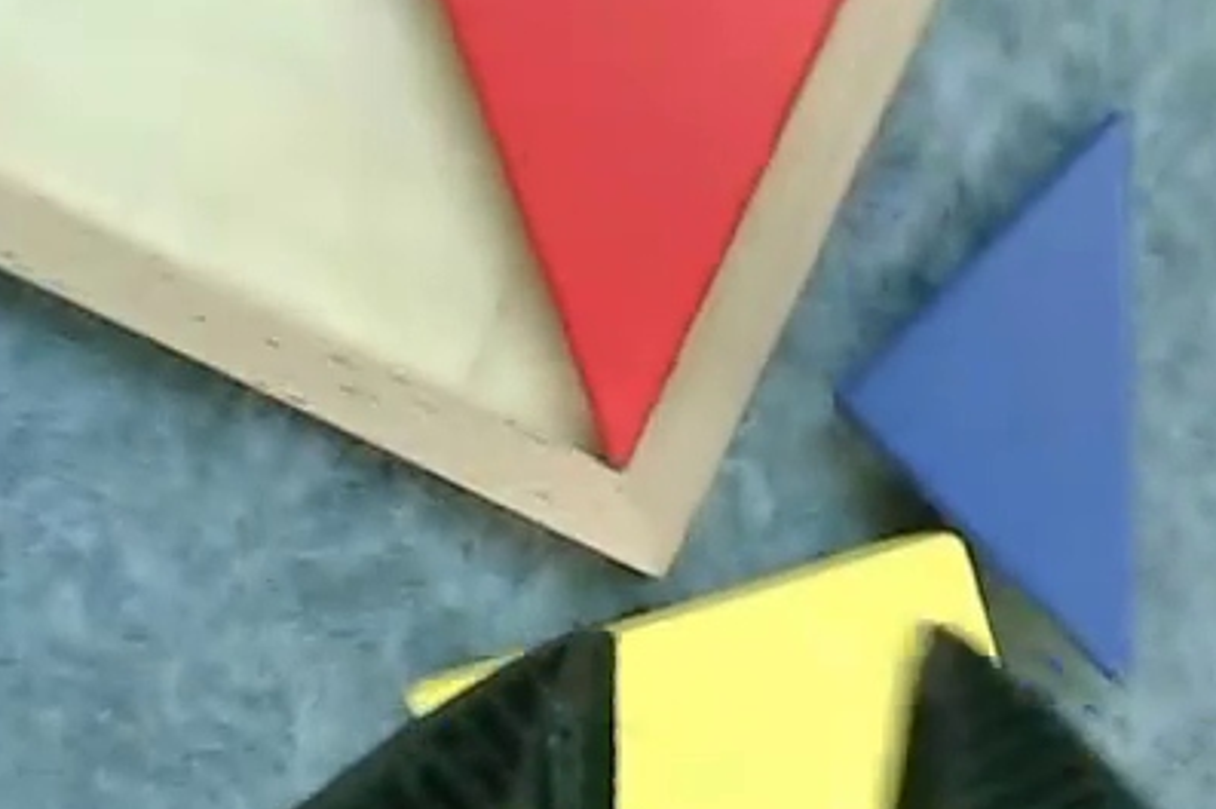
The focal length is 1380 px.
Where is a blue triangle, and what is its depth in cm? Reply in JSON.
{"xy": [1000, 396], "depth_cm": 15.4}
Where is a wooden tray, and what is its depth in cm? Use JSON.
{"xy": [258, 243], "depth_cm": 15.8}
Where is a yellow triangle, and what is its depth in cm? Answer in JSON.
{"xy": [764, 694], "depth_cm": 15.6}
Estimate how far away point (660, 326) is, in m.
0.156
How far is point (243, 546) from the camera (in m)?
0.166
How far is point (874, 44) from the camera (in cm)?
15.5
